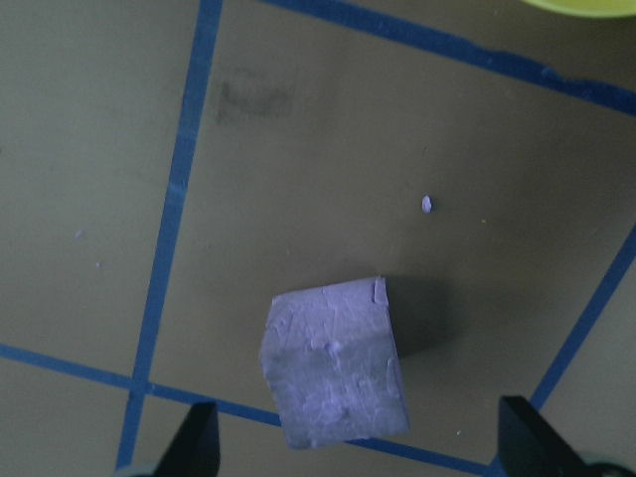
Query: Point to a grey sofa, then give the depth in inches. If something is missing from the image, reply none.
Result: none
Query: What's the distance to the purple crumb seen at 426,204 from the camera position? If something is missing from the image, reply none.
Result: 9.6 inches.
